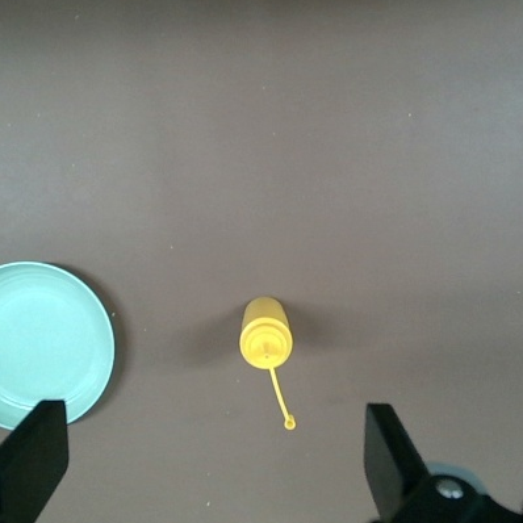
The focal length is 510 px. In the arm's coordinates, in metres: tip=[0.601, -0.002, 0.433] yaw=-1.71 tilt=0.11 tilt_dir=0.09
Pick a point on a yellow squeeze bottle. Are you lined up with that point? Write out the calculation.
Yellow squeeze bottle: at (264, 333)
Going straight down, the gripper lands at: (251, 277)
Error right in the image: about 0.015 m
Error up in the image: about -0.034 m
Image right, in the arm's axes = (cos(yaw), sin(yaw)) = (cos(-1.71), sin(-1.71)) = (-0.139, -0.990)
Image up, in the arm's axes = (-sin(yaw), cos(yaw)) = (0.990, -0.139)
Move = error right * image right + error up * image up = 0.015 * (-0.139, -0.990) + (-0.034) * (0.990, -0.139) = (-0.036, -0.010) m
Target = tip + move = (0.601, -0.002) + (-0.036, -0.010) = (0.565, -0.012) m
Distance to move = sqrt((-0.036)^2 + (-0.010)^2) = 0.037 m
Lined up (within 0.02 m)? 0.037 >= 0.02, so no
